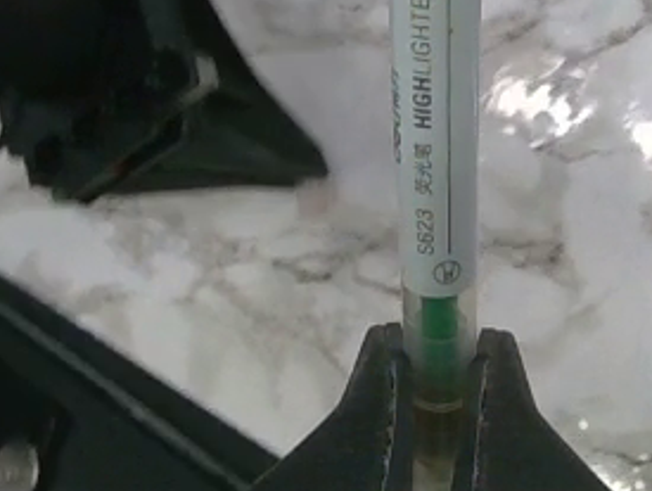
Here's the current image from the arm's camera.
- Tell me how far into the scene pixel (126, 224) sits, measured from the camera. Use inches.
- approx. 17 inches
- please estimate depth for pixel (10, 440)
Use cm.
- approx. 45 centimetres
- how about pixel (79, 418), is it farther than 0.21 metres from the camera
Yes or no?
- yes
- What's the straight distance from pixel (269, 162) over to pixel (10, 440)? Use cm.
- approx. 20 centimetres
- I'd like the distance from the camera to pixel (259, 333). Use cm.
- approx. 39 centimetres
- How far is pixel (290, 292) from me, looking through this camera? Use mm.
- approx. 380 millimetres
